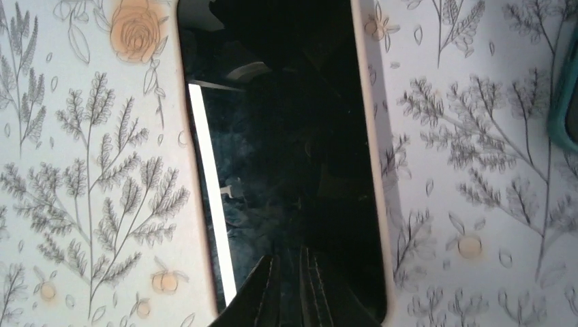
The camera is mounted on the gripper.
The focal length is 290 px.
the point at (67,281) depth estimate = 15 centimetres
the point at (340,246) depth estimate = 12 centimetres
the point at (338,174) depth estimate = 12 centimetres
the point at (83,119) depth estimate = 14 centimetres
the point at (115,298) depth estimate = 14 centimetres
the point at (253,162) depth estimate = 13 centimetres
